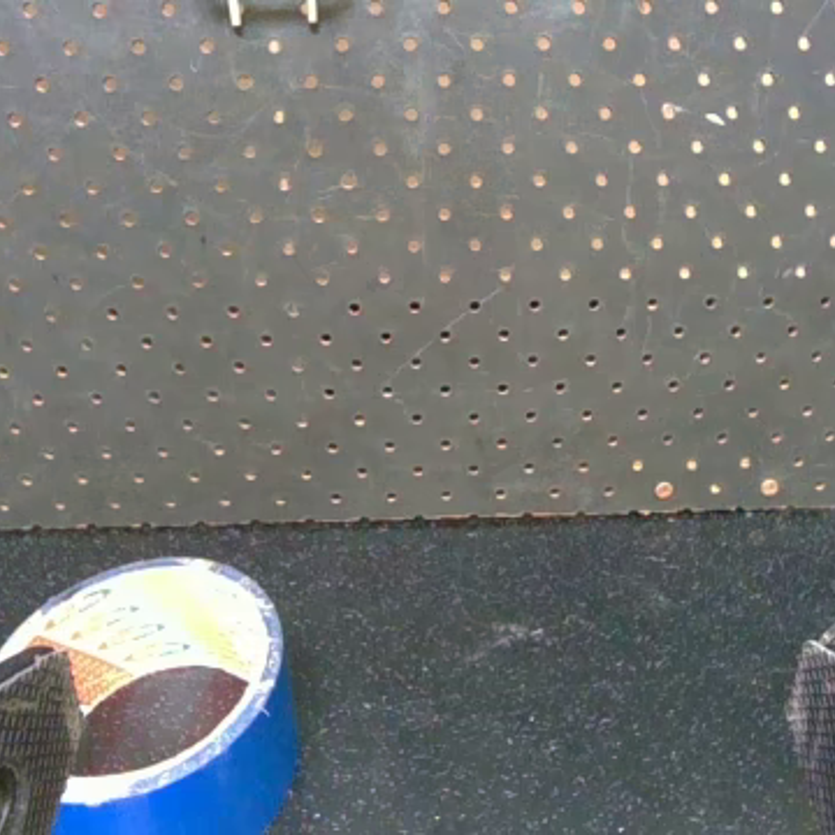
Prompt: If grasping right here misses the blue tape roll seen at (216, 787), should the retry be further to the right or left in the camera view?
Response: left

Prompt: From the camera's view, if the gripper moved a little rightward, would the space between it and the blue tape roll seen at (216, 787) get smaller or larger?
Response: larger

